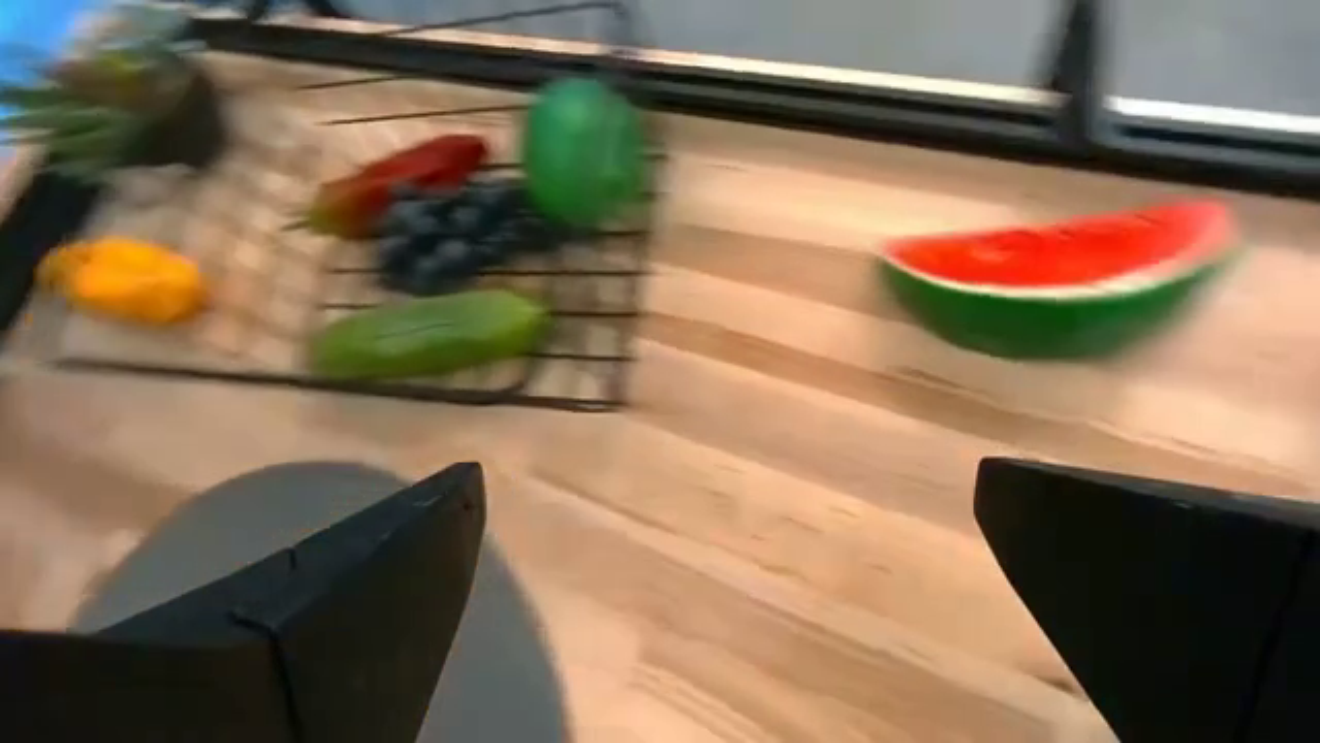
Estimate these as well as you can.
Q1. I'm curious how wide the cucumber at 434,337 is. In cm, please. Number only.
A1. 4.3

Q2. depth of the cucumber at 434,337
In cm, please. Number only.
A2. 37.3

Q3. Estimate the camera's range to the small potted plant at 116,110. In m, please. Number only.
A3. 0.453

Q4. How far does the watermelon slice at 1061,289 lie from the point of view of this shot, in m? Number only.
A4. 0.274

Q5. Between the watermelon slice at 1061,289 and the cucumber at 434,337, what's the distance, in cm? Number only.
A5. 31.1

